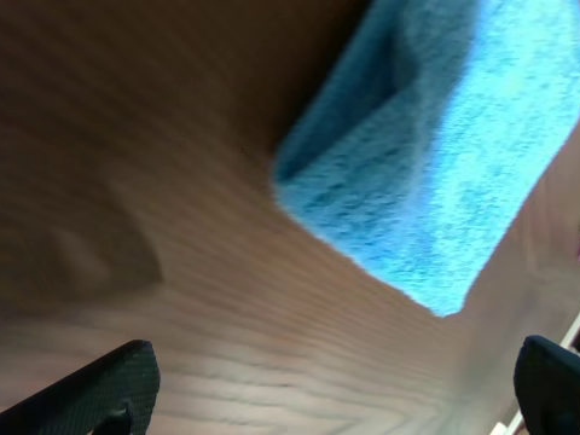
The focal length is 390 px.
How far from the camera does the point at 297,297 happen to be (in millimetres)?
164

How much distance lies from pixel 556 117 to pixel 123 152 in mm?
185

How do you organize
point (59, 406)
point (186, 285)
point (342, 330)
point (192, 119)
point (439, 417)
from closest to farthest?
1. point (59, 406)
2. point (192, 119)
3. point (186, 285)
4. point (342, 330)
5. point (439, 417)

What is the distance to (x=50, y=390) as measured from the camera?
0.240 ft

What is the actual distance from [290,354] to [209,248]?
3.23 inches

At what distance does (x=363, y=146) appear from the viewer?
0.338 feet

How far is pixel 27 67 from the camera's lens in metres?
0.078

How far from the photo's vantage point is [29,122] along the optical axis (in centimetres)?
8.2

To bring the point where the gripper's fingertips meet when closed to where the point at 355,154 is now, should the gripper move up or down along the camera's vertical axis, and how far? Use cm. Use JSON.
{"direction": "up", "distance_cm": 5.1}

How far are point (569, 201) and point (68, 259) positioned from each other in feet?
1.501

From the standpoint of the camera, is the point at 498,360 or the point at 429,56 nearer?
the point at 429,56

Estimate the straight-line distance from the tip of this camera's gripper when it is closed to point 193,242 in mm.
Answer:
52

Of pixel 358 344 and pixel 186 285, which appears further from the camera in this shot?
pixel 358 344

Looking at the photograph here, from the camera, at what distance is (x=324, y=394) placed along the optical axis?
0.731 ft

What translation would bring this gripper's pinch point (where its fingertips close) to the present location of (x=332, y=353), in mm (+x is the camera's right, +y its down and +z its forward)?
(14, 38, 112)

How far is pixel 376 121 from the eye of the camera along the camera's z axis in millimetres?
101

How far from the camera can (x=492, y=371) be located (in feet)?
1.790

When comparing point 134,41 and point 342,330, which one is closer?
point 134,41

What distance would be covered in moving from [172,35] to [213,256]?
64mm

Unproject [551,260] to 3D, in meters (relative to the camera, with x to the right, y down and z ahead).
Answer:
(0.332, 0.055, 0.465)

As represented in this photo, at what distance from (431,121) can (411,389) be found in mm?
279

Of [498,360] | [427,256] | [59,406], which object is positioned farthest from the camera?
[498,360]

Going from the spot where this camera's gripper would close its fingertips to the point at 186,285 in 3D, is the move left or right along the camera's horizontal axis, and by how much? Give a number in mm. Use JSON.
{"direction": "left", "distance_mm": 40}

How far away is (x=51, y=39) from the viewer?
0.079 m

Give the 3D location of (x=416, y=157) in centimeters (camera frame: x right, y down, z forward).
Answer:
(3.7, -1.7, 11.1)

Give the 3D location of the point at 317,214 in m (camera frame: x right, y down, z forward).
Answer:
(0.008, -0.001, 0.109)

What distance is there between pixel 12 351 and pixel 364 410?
0.779ft
